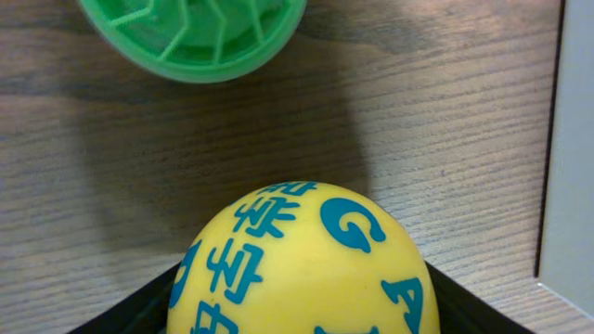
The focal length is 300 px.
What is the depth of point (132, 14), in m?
0.062
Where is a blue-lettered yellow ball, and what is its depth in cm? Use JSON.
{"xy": [303, 263], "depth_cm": 6.3}
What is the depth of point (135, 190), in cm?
9.7
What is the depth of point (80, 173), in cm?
9.3
